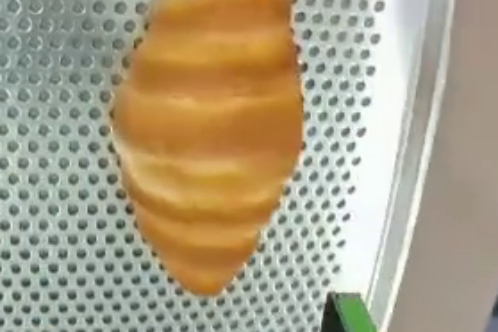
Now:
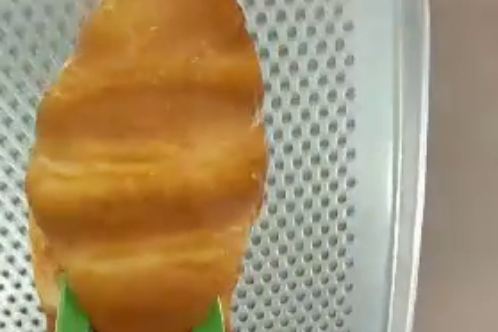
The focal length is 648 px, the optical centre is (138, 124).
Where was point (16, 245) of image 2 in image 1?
[5, 149]
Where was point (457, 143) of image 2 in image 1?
[457, 111]
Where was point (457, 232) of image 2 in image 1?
[444, 204]
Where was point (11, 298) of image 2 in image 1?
out of view
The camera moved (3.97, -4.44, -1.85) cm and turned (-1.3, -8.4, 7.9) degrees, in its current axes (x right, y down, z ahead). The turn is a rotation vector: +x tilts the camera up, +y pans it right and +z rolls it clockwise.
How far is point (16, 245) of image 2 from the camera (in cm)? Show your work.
Same point in image 1: (5, 149)
Lens distortion: small
Corrected for the turn = (5, 149) rotated by (1.3, 8.4, -7.9) degrees = (105, 145)
Parallax in y = 145 − 245 = -100 px
Pixels from centre = 145 − 124 = 21 px
Depth = (focal length × move down − pixels from centre × move ahead) / parallax = (648 × (-4.44) − 21 × (-1.85)) / (-100) = (-2877.12 − (-38.85)) / (-100) = -2838.27 / (-100) = 28.4 cm
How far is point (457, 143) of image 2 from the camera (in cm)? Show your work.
Same point in image 1: (457, 111)
Lens distortion: too large to triangulate
Depth by eye ≈ 27.2 cm
